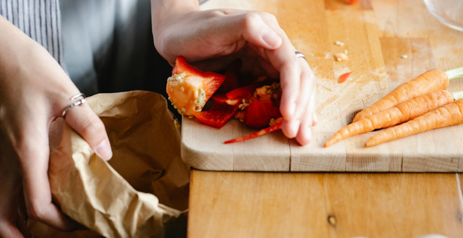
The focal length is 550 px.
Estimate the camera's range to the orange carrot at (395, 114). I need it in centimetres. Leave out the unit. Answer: 47
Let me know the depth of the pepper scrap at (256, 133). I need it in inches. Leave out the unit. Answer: 18
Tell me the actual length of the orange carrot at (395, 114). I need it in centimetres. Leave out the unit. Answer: 13
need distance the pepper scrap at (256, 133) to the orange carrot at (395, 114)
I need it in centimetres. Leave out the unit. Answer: 12
